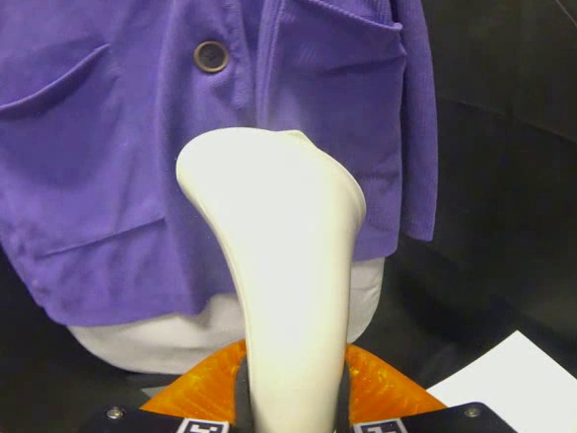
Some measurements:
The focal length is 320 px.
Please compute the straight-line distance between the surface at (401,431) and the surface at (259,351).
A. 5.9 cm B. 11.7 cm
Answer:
A
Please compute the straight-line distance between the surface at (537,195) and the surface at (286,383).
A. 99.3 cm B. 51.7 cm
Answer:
B
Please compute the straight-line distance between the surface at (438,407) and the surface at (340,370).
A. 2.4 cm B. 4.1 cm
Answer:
B
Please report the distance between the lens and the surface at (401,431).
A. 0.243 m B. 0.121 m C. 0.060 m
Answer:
C
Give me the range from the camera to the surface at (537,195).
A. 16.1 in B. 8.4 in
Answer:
A
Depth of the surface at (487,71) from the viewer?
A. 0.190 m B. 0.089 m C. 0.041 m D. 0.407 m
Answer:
D
